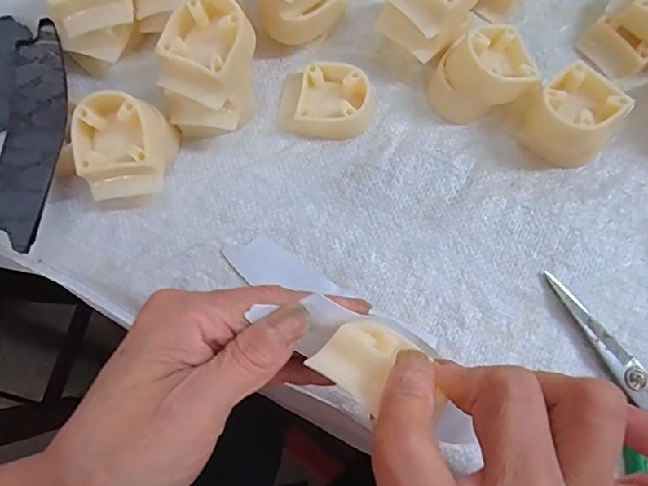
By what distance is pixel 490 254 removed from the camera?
30.3 cm

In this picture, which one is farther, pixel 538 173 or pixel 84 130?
pixel 538 173

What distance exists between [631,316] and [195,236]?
0.281 meters

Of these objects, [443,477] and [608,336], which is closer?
[443,477]

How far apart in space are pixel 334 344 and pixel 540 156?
0.229 meters

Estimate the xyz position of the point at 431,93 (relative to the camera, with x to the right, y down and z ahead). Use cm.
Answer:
(7.6, -10.5, 32.8)

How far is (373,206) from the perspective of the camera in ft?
1.019

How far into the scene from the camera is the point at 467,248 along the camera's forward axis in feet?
0.996

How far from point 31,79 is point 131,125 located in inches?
3.54

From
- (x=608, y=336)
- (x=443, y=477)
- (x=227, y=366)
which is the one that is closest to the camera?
(x=443, y=477)

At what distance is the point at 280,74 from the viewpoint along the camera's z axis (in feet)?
1.098

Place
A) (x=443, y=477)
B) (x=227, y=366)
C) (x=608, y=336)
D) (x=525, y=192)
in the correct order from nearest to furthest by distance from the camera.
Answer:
1. (x=443, y=477)
2. (x=227, y=366)
3. (x=608, y=336)
4. (x=525, y=192)

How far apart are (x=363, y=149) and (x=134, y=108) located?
14.7 centimetres

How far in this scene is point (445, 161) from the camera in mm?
318

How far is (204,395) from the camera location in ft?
0.502

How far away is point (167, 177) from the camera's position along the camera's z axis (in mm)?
313

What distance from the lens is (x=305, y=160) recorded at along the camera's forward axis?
0.318m

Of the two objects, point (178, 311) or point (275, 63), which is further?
point (275, 63)

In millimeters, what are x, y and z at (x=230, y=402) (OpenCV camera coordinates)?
(-32, 54, 159)

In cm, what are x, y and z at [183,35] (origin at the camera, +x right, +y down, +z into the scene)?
(-8.6, -12.7, 28.7)

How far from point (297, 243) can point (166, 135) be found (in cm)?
11.0

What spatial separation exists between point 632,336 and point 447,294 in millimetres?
117

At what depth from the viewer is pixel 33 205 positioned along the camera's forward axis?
27.6cm
